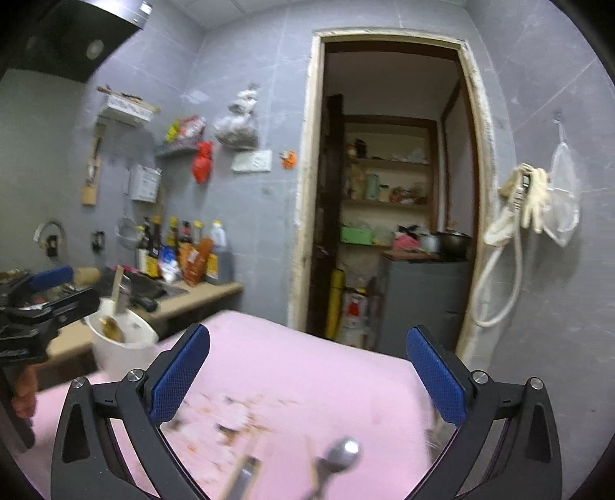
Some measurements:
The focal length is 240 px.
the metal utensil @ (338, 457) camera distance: 197 mm
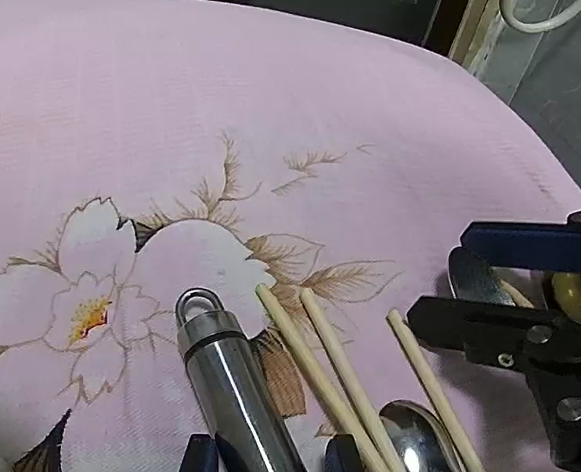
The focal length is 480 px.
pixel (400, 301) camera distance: 169 mm
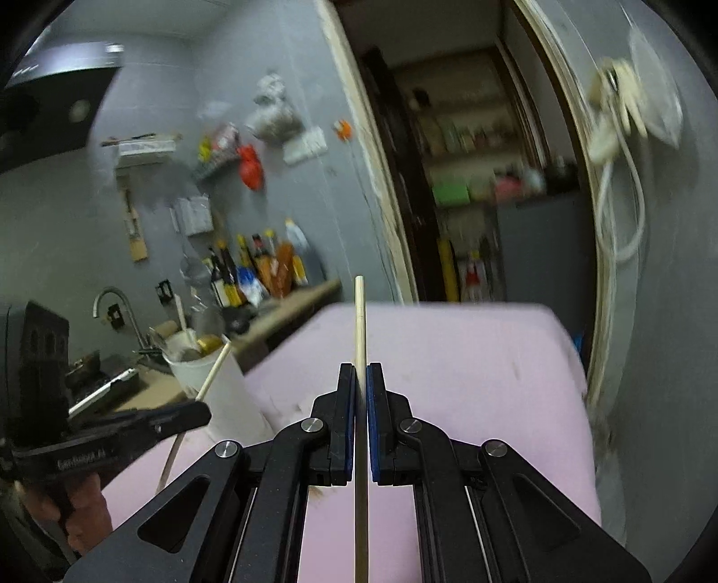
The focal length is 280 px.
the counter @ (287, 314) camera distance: 756 mm
